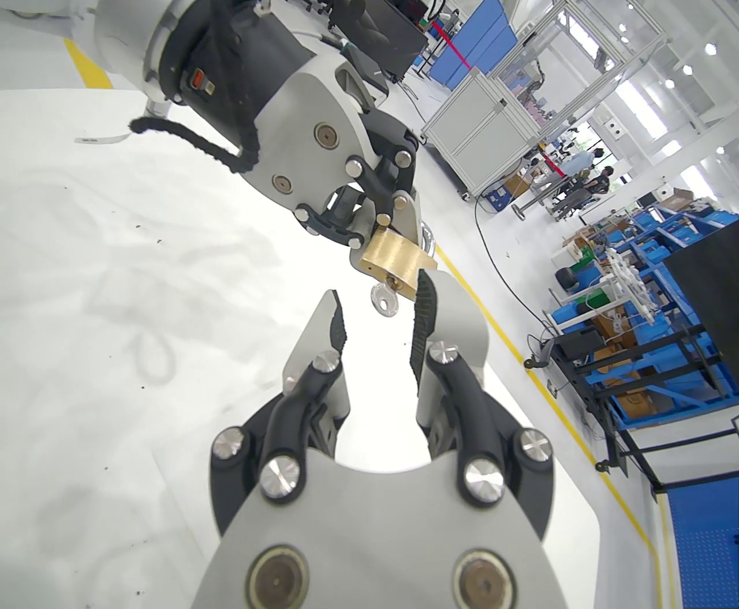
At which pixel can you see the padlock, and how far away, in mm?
(395, 263), 158 mm

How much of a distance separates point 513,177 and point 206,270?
3.816 m

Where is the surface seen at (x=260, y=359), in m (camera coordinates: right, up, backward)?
(-0.117, -0.069, -0.268)

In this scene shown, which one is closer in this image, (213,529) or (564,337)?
(213,529)

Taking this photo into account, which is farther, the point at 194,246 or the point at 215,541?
the point at 194,246

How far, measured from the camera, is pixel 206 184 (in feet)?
1.075

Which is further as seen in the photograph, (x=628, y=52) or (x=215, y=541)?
(x=628, y=52)

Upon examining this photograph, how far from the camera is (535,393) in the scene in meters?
1.921

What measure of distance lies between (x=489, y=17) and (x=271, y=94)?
8013 mm

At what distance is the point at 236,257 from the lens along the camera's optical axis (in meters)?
0.308

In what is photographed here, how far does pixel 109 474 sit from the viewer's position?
0.545 ft

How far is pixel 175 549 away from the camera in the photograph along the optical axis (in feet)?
0.547

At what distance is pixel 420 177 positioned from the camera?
2640 millimetres

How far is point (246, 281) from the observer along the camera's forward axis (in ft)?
0.985

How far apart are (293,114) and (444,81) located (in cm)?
815.3

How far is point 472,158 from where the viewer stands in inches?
113.46

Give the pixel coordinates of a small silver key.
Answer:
(386, 300)

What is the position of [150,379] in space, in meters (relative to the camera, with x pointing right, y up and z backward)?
(-0.184, -0.073, -0.208)

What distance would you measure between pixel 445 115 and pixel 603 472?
136.09 inches
